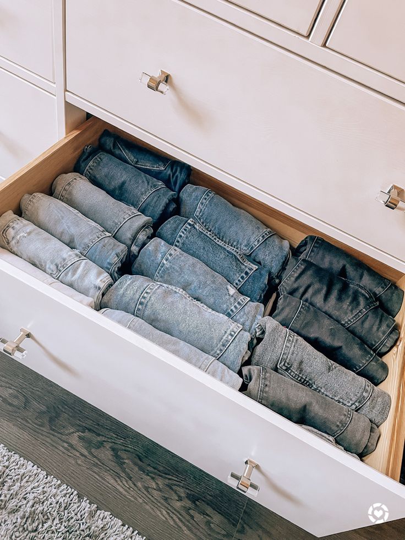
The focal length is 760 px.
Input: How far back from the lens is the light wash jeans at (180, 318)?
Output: 1096 millimeters
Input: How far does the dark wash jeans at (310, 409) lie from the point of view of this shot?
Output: 1056 millimeters
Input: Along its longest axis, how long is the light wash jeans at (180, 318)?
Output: 219 millimeters
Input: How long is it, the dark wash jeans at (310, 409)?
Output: 211 millimeters
